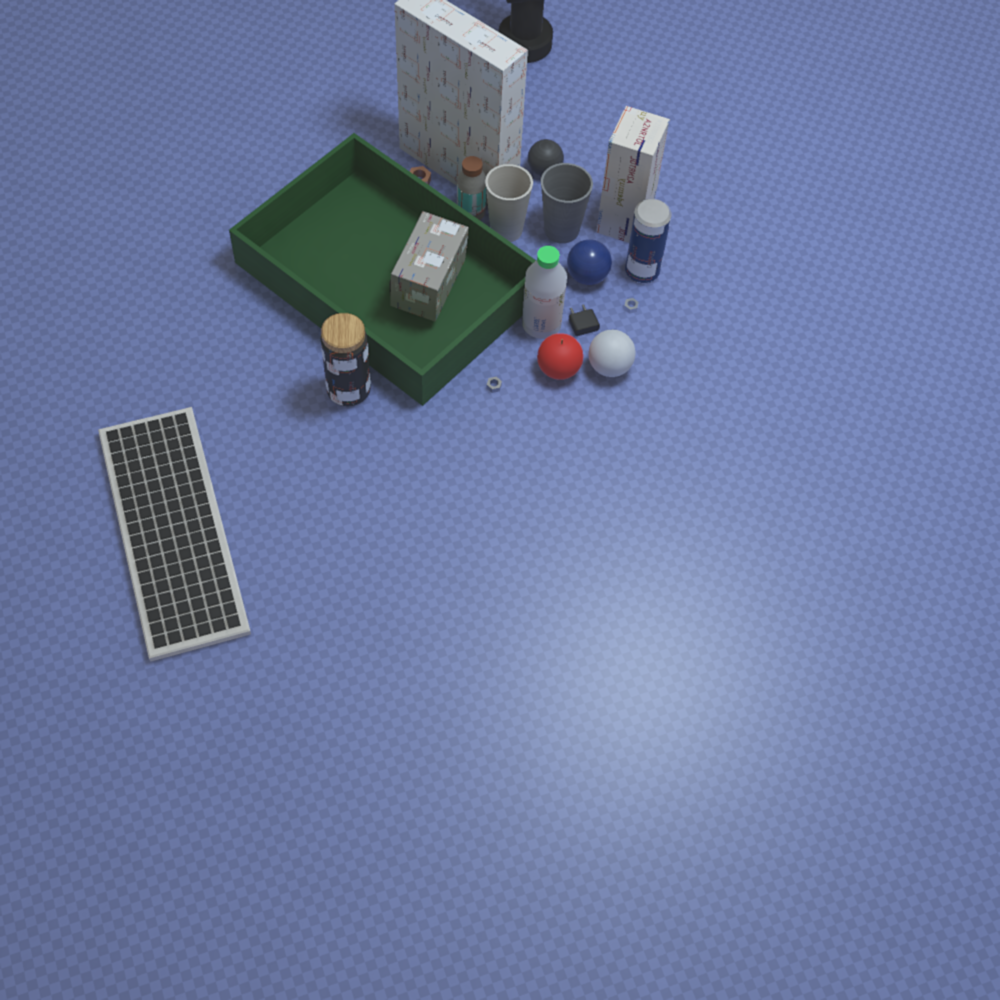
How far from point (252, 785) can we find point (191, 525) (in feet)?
1.204

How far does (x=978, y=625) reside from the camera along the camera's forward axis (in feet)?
6.307

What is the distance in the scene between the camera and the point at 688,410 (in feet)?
6.816

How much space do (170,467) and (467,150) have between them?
655 mm

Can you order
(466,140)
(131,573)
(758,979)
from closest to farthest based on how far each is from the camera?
(758,979), (131,573), (466,140)

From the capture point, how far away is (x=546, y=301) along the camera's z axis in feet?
6.745

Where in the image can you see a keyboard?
(173, 534)

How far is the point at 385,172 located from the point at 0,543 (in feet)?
2.594

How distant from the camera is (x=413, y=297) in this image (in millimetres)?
2085

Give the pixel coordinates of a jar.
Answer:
(345, 359)

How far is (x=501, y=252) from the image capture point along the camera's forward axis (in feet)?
7.039

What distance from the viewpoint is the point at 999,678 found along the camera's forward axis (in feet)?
6.185

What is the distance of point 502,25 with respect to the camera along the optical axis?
2.405 meters

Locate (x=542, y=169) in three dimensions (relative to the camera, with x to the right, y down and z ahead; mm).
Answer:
(65, -509, 2253)

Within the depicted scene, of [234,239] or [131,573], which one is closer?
[131,573]

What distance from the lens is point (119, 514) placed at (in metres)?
1.946

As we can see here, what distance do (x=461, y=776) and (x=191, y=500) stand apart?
52.3 cm

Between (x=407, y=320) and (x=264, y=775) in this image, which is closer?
(x=264, y=775)

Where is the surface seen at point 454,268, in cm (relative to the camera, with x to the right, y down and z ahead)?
(-6.6, -33.4, 211.3)
